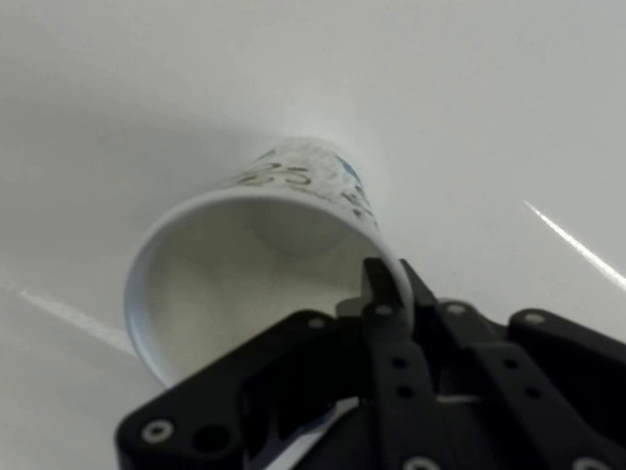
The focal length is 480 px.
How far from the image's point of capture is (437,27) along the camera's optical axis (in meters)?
0.212

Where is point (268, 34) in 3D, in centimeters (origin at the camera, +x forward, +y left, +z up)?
(21.3, 2.0, 8.9)

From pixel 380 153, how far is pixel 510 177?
6.7 cm

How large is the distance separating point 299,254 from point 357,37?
4.38 inches

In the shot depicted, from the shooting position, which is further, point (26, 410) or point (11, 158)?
point (26, 410)

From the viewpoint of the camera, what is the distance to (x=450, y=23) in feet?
0.692

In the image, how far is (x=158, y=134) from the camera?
233 mm

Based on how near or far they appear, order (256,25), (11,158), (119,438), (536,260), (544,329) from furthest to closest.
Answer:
(536,260) > (11,158) > (256,25) > (544,329) > (119,438)

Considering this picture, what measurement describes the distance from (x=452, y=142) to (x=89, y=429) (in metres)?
0.297

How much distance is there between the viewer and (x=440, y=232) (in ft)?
0.841

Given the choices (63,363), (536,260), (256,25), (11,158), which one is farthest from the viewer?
(63,363)

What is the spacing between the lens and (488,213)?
0.824ft

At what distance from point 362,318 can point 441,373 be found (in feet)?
0.078

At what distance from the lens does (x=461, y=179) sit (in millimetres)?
243

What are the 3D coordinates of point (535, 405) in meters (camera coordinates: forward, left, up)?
(0.086, -0.039, -0.030)

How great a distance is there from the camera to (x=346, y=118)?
22.9 cm

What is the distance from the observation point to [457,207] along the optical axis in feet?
0.819

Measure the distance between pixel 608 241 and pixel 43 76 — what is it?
0.295m

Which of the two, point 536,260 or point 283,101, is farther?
point 536,260

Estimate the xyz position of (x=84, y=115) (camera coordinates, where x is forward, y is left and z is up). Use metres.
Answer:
(0.228, 0.111, 0.058)

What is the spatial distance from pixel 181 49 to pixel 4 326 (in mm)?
201

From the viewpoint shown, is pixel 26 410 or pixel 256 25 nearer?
pixel 256 25

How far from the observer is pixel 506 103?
0.742 feet
